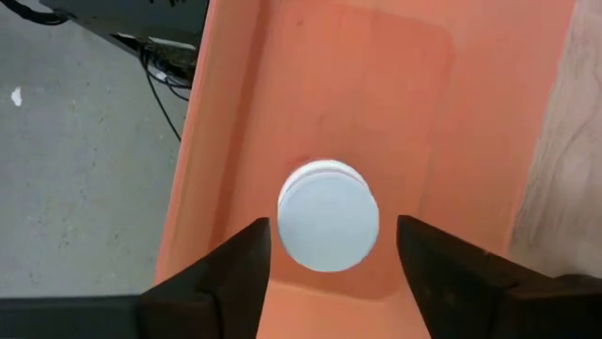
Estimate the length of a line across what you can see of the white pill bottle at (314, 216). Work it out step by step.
Actual size ≈ 3.5 cm
Endpoints: (277, 216), (379, 216)
Size in pixels = 379 - 277 = 102 px
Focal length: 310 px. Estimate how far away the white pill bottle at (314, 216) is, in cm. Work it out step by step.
Depth = focal length · actual size / size in pixels = 310 · 3.5 / 102 = 10.6 cm
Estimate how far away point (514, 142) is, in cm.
17.4
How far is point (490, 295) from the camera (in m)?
0.06
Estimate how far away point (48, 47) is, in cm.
96.6
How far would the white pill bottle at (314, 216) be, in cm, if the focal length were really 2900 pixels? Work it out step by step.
Depth = focal length · actual size / size in pixels = 2900 · 3.5 / 102 = 99.5 cm
